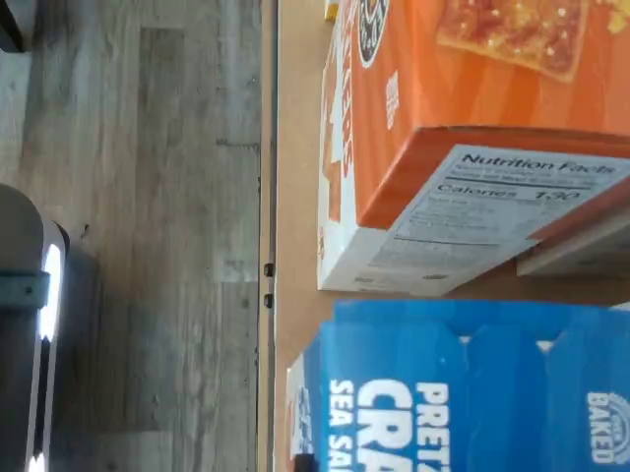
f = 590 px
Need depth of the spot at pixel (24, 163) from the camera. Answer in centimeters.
roughly 105 cm
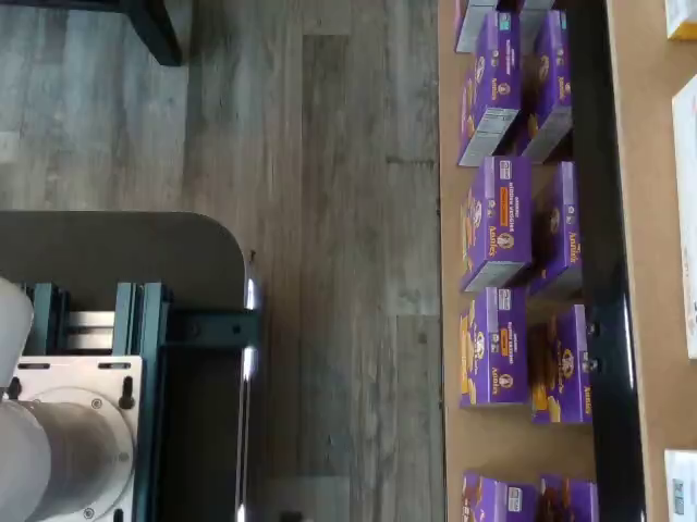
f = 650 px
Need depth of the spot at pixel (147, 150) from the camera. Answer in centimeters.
roughly 112 cm
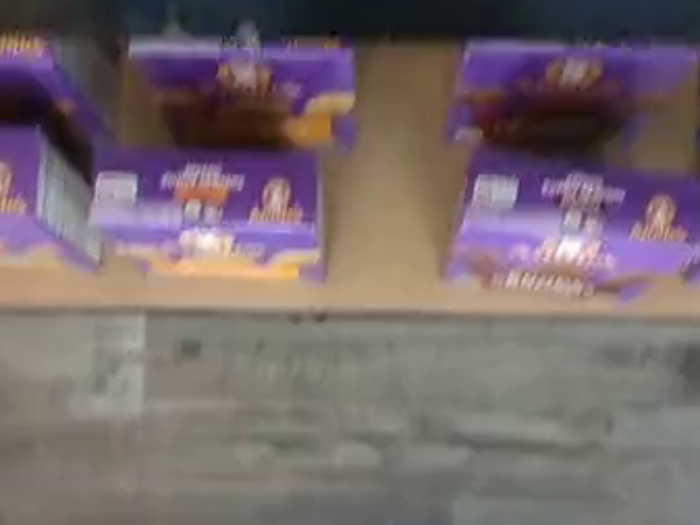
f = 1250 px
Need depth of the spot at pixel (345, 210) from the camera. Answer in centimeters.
roughly 94 cm
